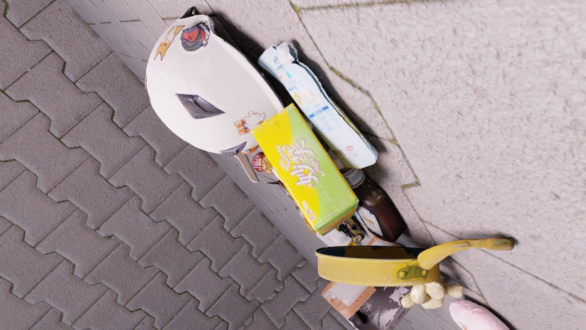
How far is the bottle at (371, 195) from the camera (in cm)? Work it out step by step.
Opposite edges: (330, 149), (390, 242)
True size ≈ 17.6 cm
Size in the image = √((390 − 330)² + (242 − 149)²) = 111 px
Focal length ≈ 420 px
Depth = focal length × true size ÷ size in the image = 420 × 17.6 ÷ 111 = 66.6 cm
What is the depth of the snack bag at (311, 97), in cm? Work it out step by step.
Opposite edges: (269, 46), (371, 166)
True size ≈ 20.1 cm
Size in the image = √((371 − 269)² + (166 − 46)²) = 157 px
Depth = focal length × true size ÷ size in the image = 420 × 20.1 ÷ 157 = 53.8 cm
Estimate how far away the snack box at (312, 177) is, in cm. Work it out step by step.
Opposite edges: (271, 117), (341, 223)
True size ≈ 18.9 cm
Size in the image = √((341 − 271)² + (223 − 117)²) = 127 px
Depth = focal length × true size ÷ size in the image = 420 × 18.9 ÷ 127 = 62.5 cm
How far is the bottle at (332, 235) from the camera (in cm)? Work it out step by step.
Opposite edges: (304, 220), (357, 244)
True size ≈ 15.7 cm
Size in the image = √((357 − 304)² + (244 − 220)²) = 58 px
Depth = focal length × true size ÷ size in the image = 420 × 15.7 ÷ 58 = 113.7 cm
